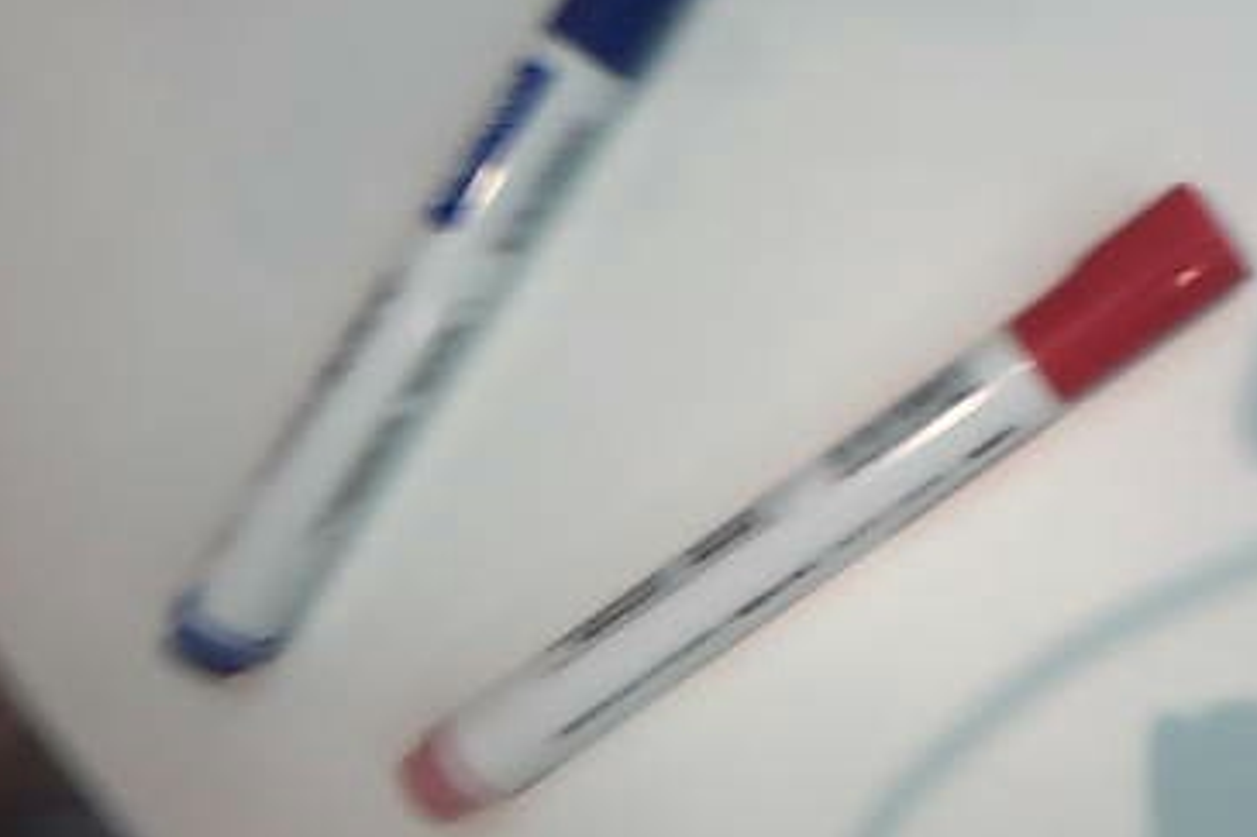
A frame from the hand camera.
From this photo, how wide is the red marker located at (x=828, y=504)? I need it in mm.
Somewhere near 16 millimetres.
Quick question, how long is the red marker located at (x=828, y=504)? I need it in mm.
Approximately 152 millimetres.
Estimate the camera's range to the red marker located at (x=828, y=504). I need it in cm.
It's about 23.7 centimetres away.
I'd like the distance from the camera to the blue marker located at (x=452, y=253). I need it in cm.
Around 24.4 centimetres.
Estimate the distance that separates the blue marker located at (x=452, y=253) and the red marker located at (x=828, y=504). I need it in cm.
roughly 7.1 centimetres
